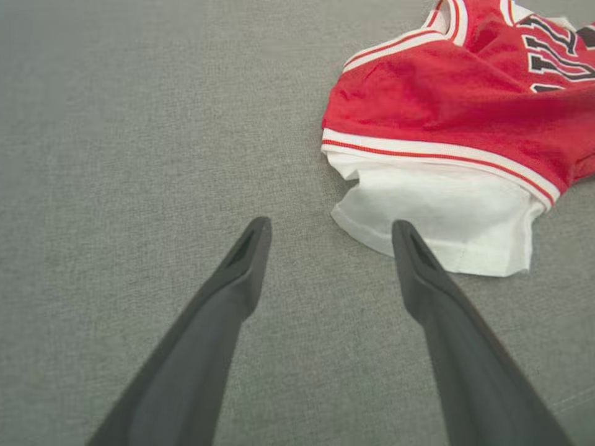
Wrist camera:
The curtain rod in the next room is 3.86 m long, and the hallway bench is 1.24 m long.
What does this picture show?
A red garment with dark lettering and white trim lies with white cloth showing beneath it on a grey surface, with two dark gripper fingers in the foreground.
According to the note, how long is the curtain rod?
The curtain rod is 3.86 m long.
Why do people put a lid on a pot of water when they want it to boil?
A lid traps heat and steam, so the water boils sooner.
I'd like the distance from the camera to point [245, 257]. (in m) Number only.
0.084
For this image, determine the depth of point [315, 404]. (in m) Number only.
0.156
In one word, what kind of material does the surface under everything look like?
Fabric
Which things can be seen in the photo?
Red garment, white cloth, two gripper fingers
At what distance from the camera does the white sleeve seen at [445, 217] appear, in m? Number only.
0.162
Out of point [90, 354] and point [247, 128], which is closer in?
point [90, 354]
